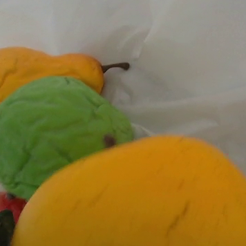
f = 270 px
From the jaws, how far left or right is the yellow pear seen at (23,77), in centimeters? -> Left: 6.3cm.
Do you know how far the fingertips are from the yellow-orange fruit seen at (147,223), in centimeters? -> Around 2.6cm.
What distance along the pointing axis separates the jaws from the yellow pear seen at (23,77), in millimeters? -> Around 62mm.
